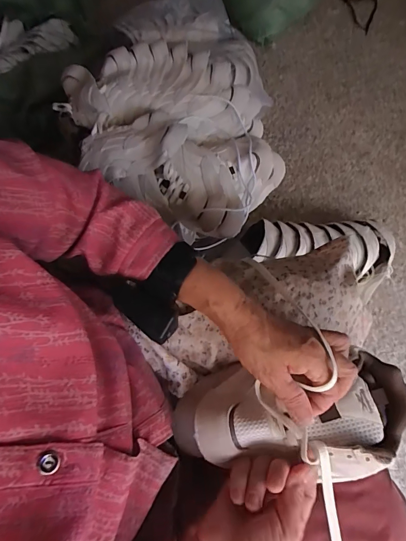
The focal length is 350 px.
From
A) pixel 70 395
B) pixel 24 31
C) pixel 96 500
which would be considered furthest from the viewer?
pixel 24 31

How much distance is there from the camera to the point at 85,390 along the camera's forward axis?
237 millimetres

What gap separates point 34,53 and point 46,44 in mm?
38

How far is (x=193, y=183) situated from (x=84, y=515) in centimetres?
52.0

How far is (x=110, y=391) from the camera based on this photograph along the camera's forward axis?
29.5 cm

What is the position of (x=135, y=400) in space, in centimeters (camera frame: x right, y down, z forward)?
(-6.5, 12.4, 32.7)

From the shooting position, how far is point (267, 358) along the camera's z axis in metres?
0.309

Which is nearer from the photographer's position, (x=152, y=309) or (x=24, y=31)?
(x=152, y=309)

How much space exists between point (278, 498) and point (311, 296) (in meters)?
0.203

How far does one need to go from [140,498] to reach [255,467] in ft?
0.352

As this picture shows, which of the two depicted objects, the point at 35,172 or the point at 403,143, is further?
the point at 403,143

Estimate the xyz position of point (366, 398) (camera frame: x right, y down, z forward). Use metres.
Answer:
(0.162, 0.128, 0.356)

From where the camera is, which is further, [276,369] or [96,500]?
[276,369]

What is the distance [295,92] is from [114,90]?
1.845 ft

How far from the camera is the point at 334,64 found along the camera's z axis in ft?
3.381

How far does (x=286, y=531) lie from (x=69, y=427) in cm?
20.1

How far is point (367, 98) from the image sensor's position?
1.011 meters

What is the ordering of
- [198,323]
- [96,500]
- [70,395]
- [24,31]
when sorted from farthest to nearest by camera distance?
1. [24,31]
2. [198,323]
3. [96,500]
4. [70,395]

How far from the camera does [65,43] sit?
2.780ft

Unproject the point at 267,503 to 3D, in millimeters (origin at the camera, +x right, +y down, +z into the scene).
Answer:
(55, 200, 304)

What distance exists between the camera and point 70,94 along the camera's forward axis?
72.3 centimetres

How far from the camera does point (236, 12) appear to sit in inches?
37.82

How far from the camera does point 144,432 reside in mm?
319
